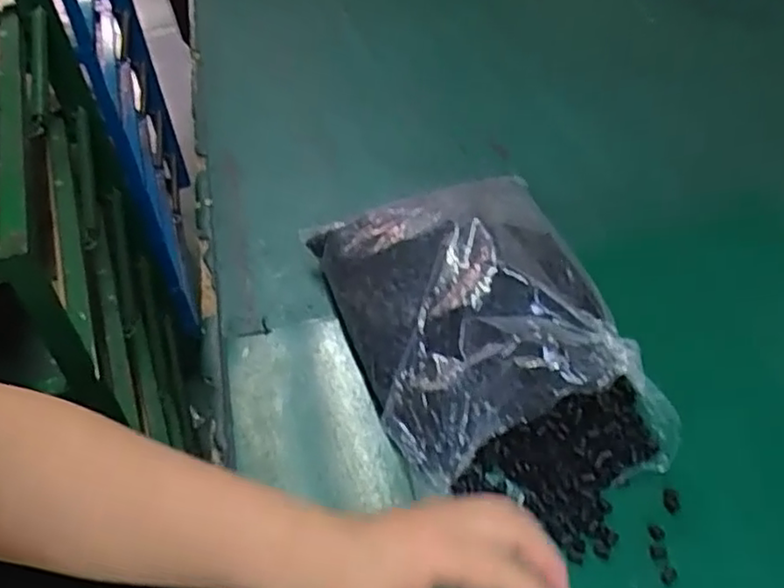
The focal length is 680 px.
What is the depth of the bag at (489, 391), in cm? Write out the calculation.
Edges: (372, 209), (607, 558)
True span ≈ 30.4 cm
Apparent span = √((607 − 372)² + (558 − 209)²) = 421 px
Depth = focal length × true span / apparent span = 680 × 30.4 / 421 = 49.1 cm
